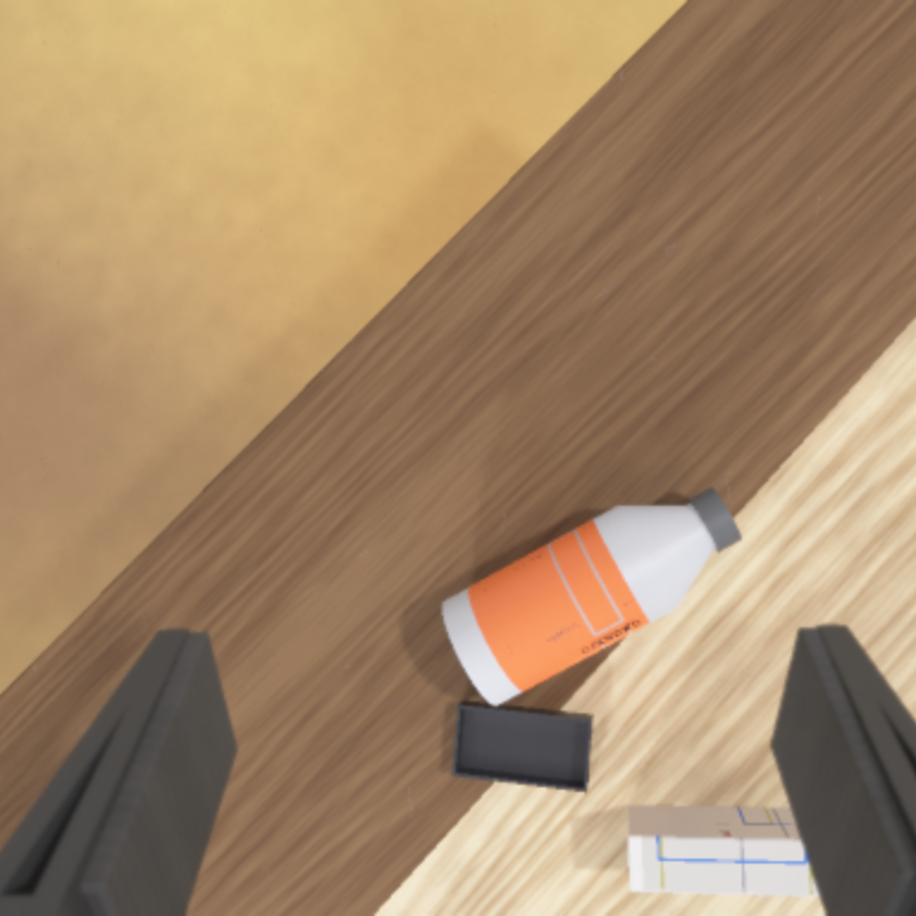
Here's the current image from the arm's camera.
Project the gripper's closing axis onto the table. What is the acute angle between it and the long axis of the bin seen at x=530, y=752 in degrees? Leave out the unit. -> 5
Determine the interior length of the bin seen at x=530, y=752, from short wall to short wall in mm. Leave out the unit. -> 67
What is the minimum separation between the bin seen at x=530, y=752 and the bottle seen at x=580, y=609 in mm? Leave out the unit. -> 9
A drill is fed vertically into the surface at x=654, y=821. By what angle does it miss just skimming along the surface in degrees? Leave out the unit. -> 0
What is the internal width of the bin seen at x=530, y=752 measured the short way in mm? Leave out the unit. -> 33
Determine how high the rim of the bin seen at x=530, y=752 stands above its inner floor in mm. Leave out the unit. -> 12
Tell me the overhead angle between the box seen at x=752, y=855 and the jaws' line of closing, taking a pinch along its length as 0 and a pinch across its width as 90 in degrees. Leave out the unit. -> 1
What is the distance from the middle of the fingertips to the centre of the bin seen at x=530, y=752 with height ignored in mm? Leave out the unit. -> 101
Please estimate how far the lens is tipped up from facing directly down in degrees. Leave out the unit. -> 13
